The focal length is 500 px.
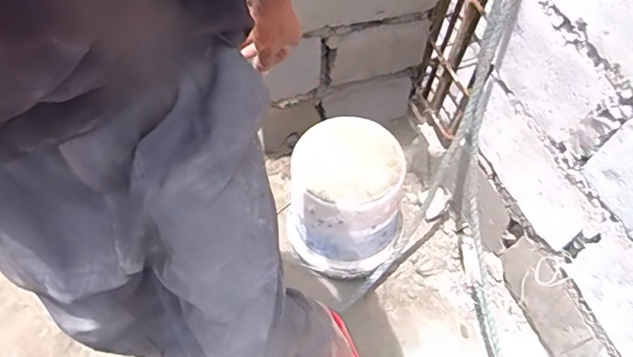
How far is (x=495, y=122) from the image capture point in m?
1.20

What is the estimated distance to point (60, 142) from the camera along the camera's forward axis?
1.487ft

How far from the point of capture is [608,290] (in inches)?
39.95

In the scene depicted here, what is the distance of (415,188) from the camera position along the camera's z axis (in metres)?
1.51

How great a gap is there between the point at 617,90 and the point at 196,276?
769 mm

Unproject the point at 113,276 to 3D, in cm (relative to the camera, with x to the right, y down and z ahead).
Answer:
(-23.3, 11.2, 57.3)

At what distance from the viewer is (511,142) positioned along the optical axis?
1.17 meters

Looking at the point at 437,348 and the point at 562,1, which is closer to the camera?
the point at 562,1

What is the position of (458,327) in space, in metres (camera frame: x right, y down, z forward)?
(0.372, 0.389, 1.304)

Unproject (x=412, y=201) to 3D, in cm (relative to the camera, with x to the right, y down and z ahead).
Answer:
(28.7, 6.9, 149.4)

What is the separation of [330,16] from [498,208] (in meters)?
0.64

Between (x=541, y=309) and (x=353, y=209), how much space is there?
0.58 metres

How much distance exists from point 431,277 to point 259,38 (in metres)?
0.96

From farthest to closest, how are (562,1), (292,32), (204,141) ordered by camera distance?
1. (562,1)
2. (292,32)
3. (204,141)

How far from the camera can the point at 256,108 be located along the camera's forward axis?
46.8cm

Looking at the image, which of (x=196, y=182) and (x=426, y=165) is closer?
(x=196, y=182)

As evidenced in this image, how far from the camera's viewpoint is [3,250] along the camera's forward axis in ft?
1.70

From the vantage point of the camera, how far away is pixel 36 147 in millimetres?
444

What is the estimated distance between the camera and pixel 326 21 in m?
1.19

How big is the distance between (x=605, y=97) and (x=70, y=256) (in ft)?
2.88

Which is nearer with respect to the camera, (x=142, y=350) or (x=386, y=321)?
(x=142, y=350)

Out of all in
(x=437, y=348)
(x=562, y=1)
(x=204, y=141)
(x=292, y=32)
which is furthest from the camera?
(x=437, y=348)

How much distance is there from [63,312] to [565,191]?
0.97 m
